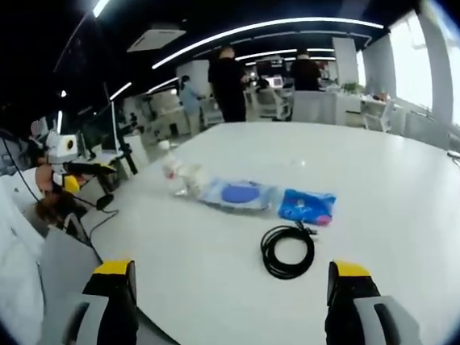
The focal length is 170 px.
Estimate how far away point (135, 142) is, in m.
1.970
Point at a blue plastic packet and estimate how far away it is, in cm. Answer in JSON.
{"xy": [305, 207], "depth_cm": 37.7}
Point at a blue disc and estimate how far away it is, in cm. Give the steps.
Pixel: (233, 193)
Opposite edges: (221, 194), (259, 194)
Apparent size = 259 - 221 = 38 px
Actual size ~ 10.6 cm
Distance = focal length * actual size / apparent size = 170 * 10.6 / 38 = 47.4 cm
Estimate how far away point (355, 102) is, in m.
3.536
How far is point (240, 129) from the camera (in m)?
1.073
